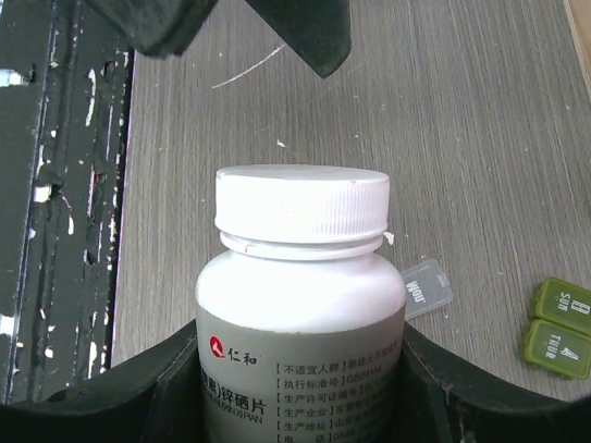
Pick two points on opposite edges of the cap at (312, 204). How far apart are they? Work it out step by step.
Actual size: about 3.8 cm
Edges: (217, 204), (388, 204)
Apparent size = 388 - 217 = 171 px
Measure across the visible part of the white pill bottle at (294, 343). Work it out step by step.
Actual size: about 4.7 cm
Edges: (199, 343), (401, 343)
Apparent size = 401 - 199 = 202 px
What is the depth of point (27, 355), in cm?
27.8
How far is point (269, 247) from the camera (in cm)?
9.0
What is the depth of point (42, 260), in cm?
29.3
